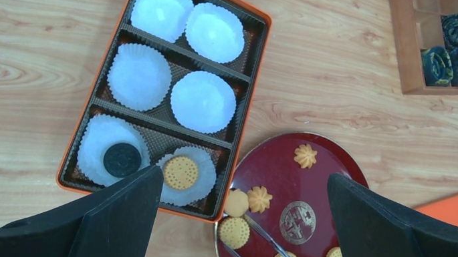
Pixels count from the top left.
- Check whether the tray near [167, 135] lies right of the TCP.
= No
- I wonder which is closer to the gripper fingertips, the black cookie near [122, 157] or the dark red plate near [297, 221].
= black cookie
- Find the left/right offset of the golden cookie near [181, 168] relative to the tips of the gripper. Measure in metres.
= left: 0.09
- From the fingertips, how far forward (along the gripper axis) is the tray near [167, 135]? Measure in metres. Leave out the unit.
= 0.18
